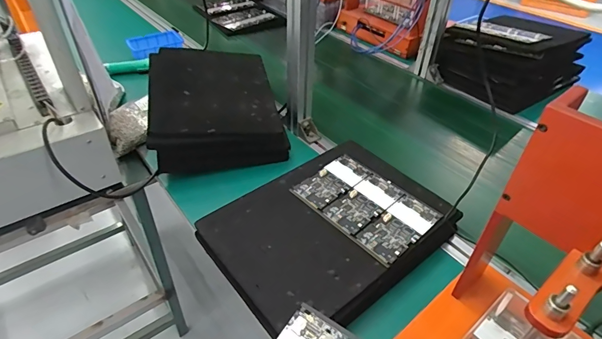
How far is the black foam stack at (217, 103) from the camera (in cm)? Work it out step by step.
Edge pixels: (146, 142), (289, 143)
True size ≈ 31.8 cm
Size in pixels = √((289 - 146)² + (143 - 142)²) = 143 px
Focal length ≈ 380 px
Distance = focal length · true size / size in pixels = 380 · 31.8 / 143 = 84.5 cm
